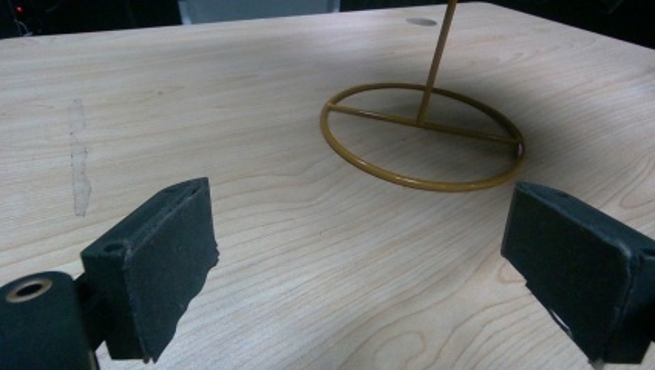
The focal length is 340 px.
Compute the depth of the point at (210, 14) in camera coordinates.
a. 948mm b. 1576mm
b
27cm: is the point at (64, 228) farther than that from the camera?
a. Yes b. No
b
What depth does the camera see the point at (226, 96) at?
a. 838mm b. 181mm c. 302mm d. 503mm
c
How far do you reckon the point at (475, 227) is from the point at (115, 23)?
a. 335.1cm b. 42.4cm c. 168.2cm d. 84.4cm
c
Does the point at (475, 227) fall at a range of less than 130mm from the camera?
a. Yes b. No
b
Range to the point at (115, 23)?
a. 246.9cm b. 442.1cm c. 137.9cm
c
